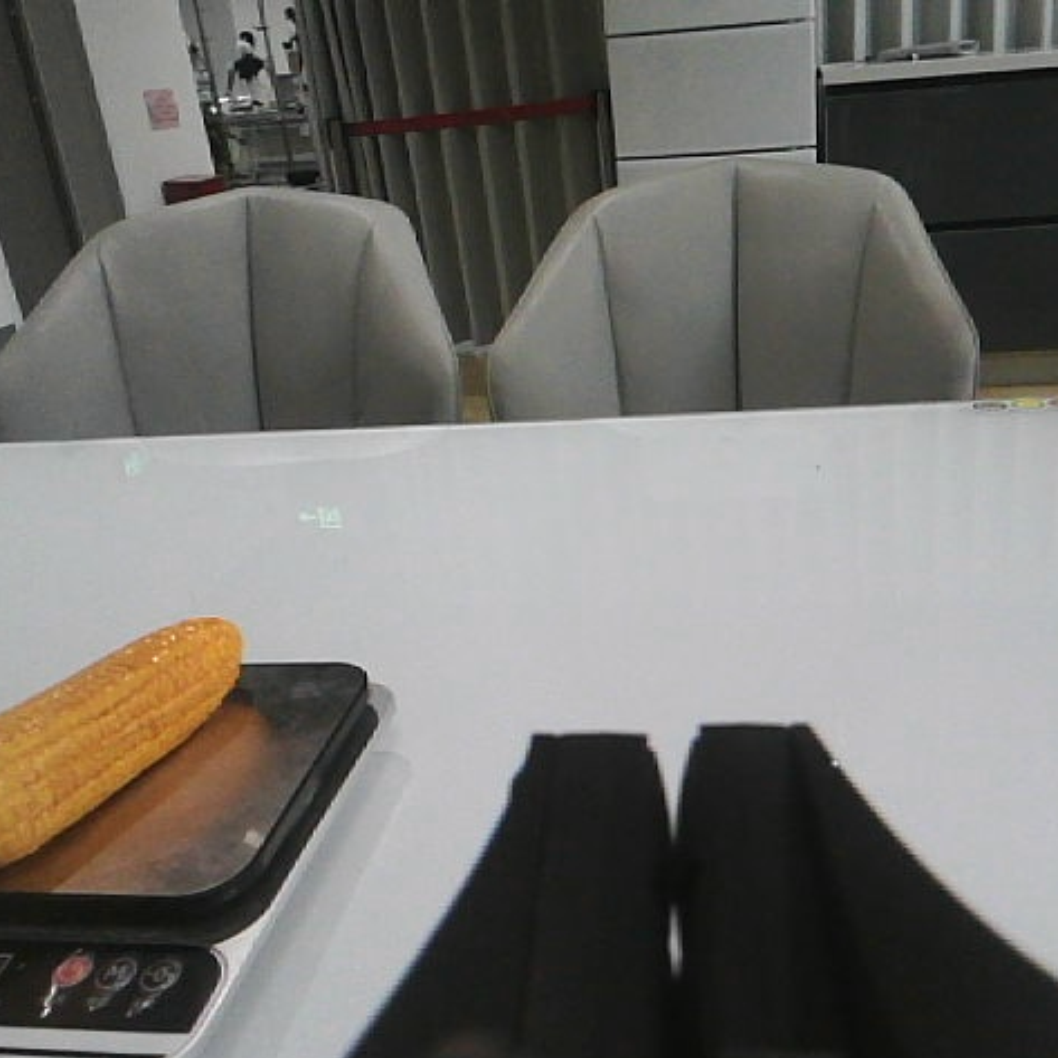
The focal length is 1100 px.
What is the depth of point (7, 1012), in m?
0.328
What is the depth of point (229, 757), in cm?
41.5
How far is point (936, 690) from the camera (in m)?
0.492
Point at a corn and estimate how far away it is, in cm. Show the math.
Pixel: (43, 761)
Edges: (54, 687), (113, 790)
Size in the image = sqrt((113 - 54)**2 + (790 - 687)**2) = 119 px
Actual size ~ 4.2 cm
Distance from the camera = focal length * actual size / size in the image = 1100 * 4.2 / 119 = 38.8 cm
